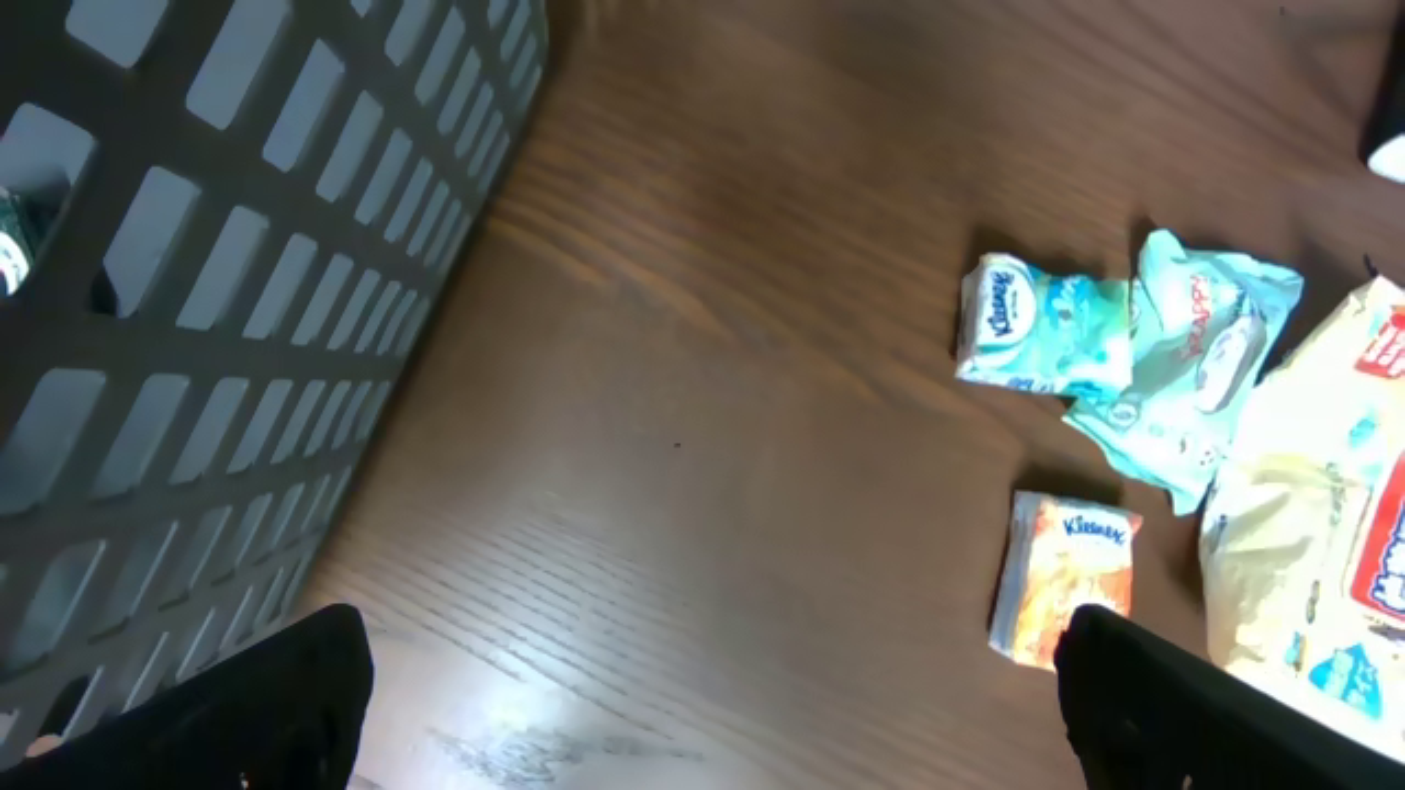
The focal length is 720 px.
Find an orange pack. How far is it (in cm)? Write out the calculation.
Location: (1070, 576)
Edges: (1049, 671), (1082, 500)
Apparent size = sqrt((1082 - 1049)^2 + (671 - 500)^2) = 174 px
Actual size ≈ 7.5 cm
Depth = focal length * actual size / apparent size = 720 * 7.5 / 174 = 31.0 cm
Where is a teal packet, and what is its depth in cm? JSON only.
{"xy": [1197, 354], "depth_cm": 30.9}
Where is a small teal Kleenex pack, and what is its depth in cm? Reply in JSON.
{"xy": [1030, 328], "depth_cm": 30.3}
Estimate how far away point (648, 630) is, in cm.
32.9
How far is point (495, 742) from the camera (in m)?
0.324
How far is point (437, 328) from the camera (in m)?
0.329
